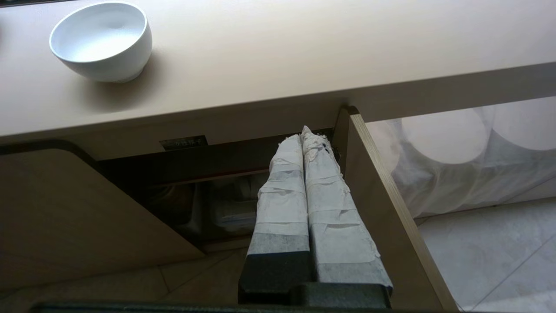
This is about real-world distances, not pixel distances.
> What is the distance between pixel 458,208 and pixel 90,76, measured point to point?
127.2 centimetres
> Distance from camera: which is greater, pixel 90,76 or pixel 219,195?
pixel 219,195
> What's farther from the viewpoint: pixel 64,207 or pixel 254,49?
pixel 64,207
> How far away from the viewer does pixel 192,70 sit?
36.6 centimetres
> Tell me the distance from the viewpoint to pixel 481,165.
79.3 centimetres
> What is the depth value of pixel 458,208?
111.8 centimetres
